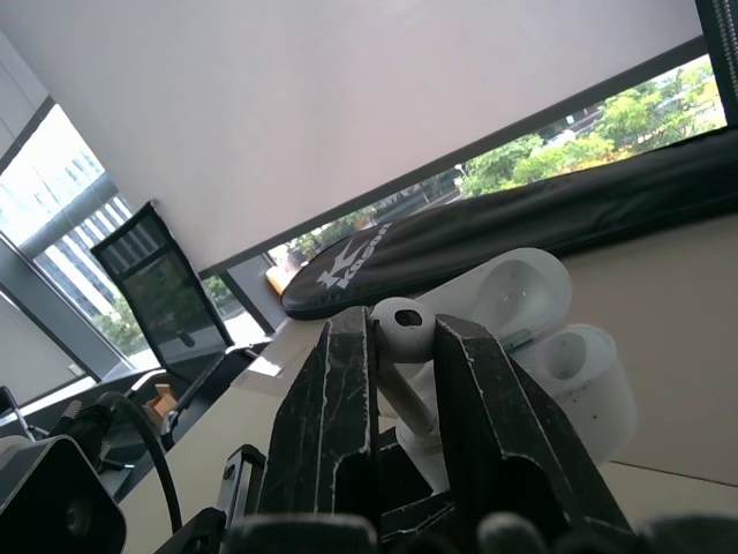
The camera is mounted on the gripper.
how far the short stem @ (407, 401) from the point at (265, 192)
Answer: roughly 106.2 cm
From the camera's point of view, is the point at (266, 170) or the short stem @ (407, 401) farther away?
Answer: the point at (266, 170)
Which of the point at (418, 182) and the point at (519, 105) is the camera farther from?
Answer: the point at (418, 182)
Is the point at (552, 351) nearer than 7 cm to the camera or not? Answer yes or no.
Answer: no
What distance is the point at (265, 192) from the camera at?
Answer: roughly 109.9 cm
camera to the point at (123, 260) distance pls
Answer: roughly 143.6 cm
What's the depth to the point at (337, 368)?
Answer: roughly 7.0 cm
